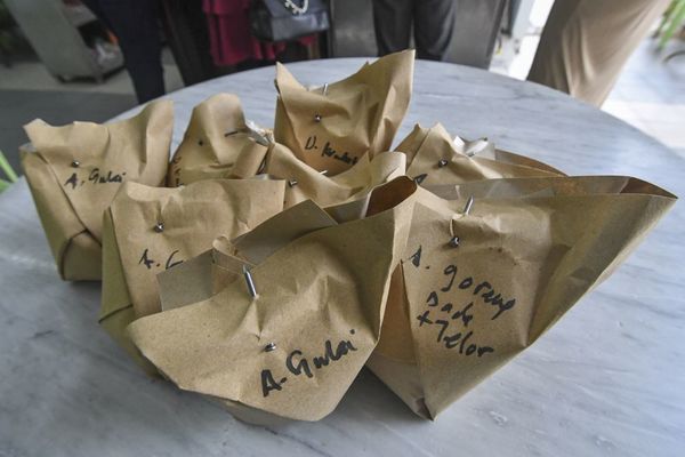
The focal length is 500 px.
[request] How much distance separates the camera from the brown paper food packet at column 500, row 275?
[reply] 30.5 centimeters
